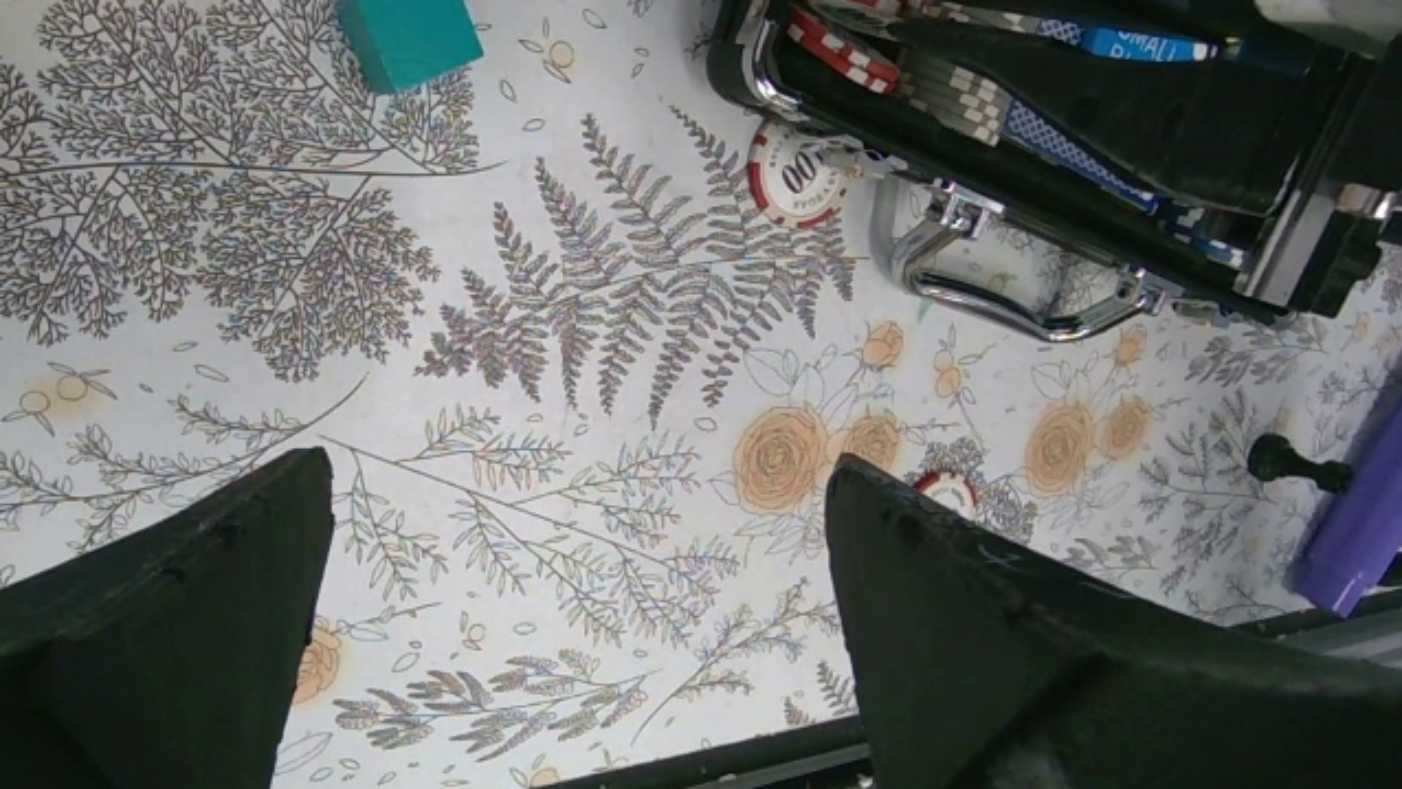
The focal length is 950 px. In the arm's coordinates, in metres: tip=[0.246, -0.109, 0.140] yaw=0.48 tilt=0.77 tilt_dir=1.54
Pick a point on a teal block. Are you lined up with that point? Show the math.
Teal block: pixel (407, 25)
Going straight down, the gripper lands at: (375, 323)
Error right in the image ≈ 0.005 m
Error up in the image ≈ 0.076 m
Image right, in the arm's axes = (cos(yaw), sin(yaw)) = (cos(0.48), sin(0.48)) = (0.887, 0.462)
Image up, in the arm's axes = (-sin(yaw), cos(yaw)) = (-0.462, 0.887)
Move = error right × image right + error up × image up = 0.005 × (0.887, 0.462) + 0.076 × (-0.462, 0.887) = (-0.031, 0.070) m
Target = tip + move = (0.246, -0.109) + (-0.031, 0.070) = (0.215, -0.039) m
Length of the move = √((-0.031)² + 0.070²) = 0.077 m
Lined up (within 0.02 m)? 0.077 ≥ 0.02, so no
